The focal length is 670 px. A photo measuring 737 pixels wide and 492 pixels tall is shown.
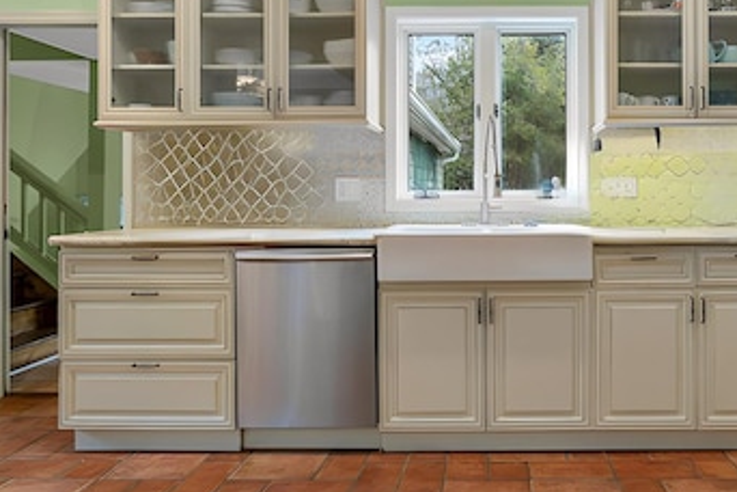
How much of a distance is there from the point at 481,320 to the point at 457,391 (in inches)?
12.4

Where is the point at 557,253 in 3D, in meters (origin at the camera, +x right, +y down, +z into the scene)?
(0.78, 0.03, 2.70)

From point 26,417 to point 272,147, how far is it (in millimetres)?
1774

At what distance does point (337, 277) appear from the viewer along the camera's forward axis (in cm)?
293

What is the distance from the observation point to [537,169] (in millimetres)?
3415

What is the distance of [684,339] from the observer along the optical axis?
105 inches

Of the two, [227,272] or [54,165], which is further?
[54,165]

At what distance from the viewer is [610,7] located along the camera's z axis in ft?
9.38

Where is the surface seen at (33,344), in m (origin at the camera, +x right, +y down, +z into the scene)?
(-2.22, 0.64, 5.22)

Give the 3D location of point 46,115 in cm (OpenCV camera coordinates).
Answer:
(-229, -98, 540)

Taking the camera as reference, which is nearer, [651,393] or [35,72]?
[651,393]

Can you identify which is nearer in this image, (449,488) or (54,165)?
(449,488)

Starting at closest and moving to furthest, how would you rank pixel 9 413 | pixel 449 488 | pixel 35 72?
pixel 449 488 < pixel 9 413 < pixel 35 72

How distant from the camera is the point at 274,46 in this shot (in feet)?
10.5

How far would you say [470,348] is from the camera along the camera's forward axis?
9.37 ft

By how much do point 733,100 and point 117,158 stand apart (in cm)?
383

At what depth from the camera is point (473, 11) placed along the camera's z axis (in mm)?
3326

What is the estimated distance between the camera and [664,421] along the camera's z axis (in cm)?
271

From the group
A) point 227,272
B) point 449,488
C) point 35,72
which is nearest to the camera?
point 449,488

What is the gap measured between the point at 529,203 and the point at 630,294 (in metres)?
0.82

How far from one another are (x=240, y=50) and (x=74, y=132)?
8.62 ft

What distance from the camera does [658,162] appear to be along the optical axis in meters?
3.17

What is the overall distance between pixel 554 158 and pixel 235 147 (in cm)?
164
